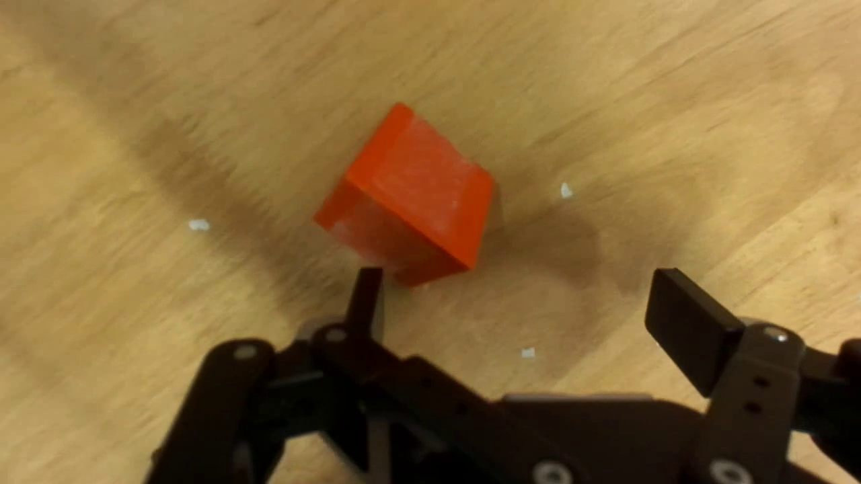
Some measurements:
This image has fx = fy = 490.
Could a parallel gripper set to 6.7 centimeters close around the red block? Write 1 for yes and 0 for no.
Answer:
1
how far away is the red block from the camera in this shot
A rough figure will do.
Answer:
13 centimeters
